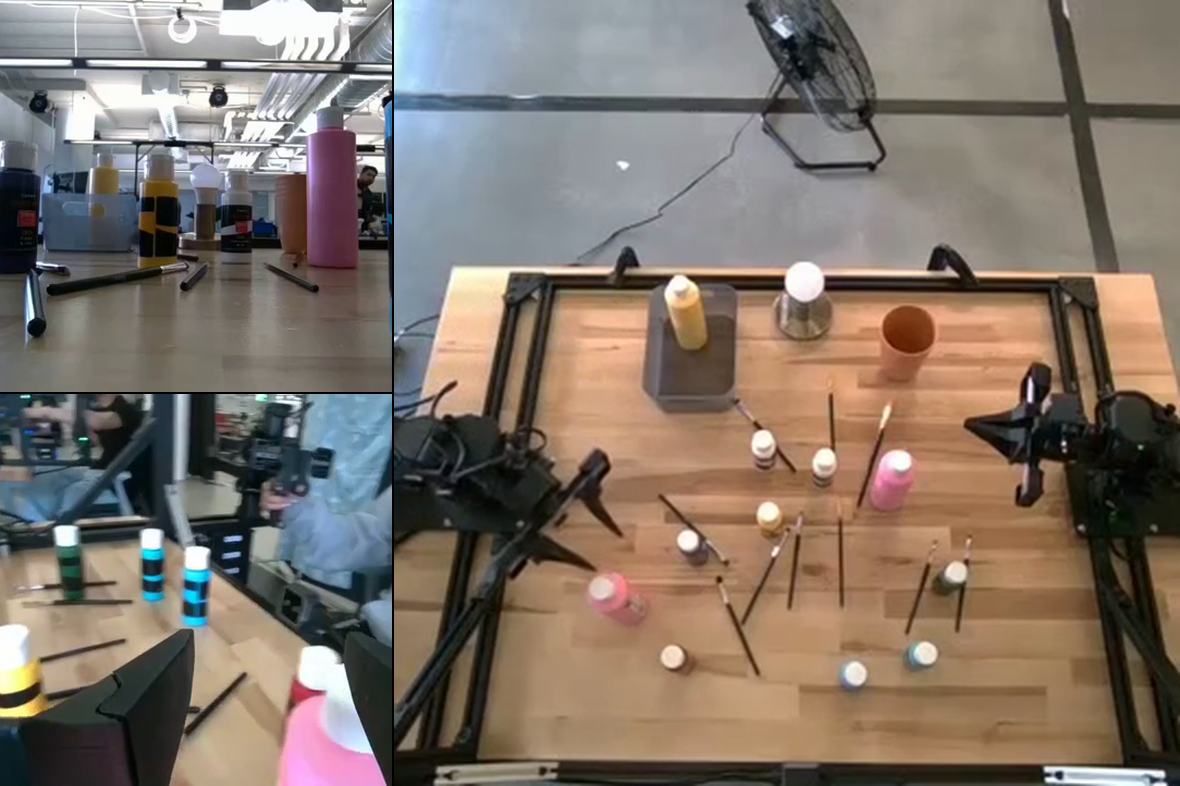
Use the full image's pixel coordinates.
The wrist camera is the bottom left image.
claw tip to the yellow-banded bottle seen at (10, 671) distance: 21.5 cm
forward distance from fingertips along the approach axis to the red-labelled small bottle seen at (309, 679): 11.8 cm
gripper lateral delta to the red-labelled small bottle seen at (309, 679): 3.8 cm right
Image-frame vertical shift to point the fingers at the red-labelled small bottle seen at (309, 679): down
